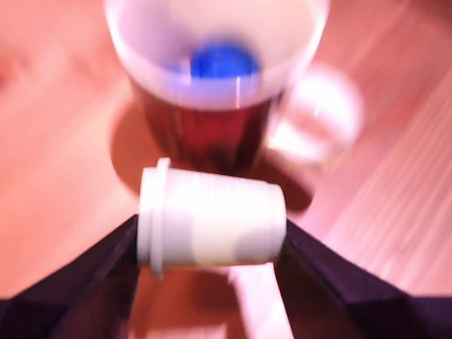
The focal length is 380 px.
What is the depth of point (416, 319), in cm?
5.3
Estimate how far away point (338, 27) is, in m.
0.268
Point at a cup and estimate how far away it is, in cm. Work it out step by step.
Pixel: (200, 219)
Edges: (138, 215), (286, 225)
Apparent span = √((286 - 138)² + (225 - 215)²) = 148 px
Real span ≈ 4.2 cm
Depth = focal length × real span / apparent span = 380 × 4.2 / 148 = 10.8 cm
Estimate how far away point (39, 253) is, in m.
0.197
